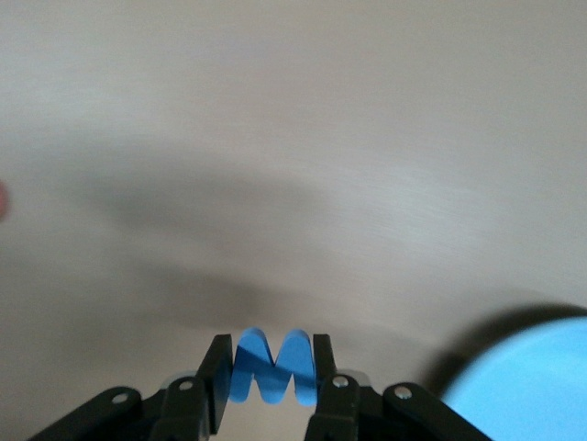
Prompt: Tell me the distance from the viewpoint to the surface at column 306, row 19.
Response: 0.213 m

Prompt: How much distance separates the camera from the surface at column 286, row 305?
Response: 0.223 m

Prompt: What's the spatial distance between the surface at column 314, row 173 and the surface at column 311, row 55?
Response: 0.071 m

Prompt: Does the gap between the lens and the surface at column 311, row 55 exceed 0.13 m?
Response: yes

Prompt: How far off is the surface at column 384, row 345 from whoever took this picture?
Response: 0.225 m

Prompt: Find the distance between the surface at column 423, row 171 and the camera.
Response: 0.219 m

